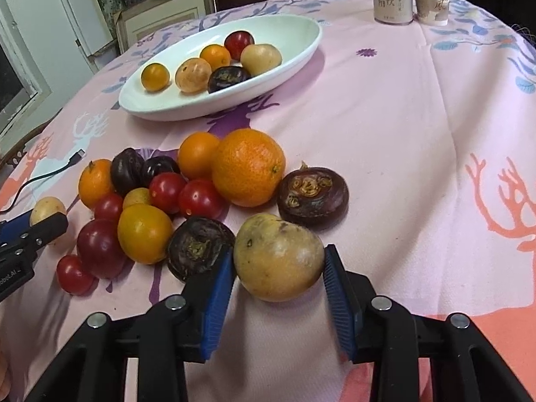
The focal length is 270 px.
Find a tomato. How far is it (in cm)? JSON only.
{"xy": [200, 199], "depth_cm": 15.7}
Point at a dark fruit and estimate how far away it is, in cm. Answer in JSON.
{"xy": [195, 243], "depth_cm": 13.9}
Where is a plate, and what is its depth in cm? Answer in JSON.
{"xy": [295, 36], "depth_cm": 31.0}
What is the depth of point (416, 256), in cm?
11.4
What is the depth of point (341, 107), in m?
0.223
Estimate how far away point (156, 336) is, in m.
0.060
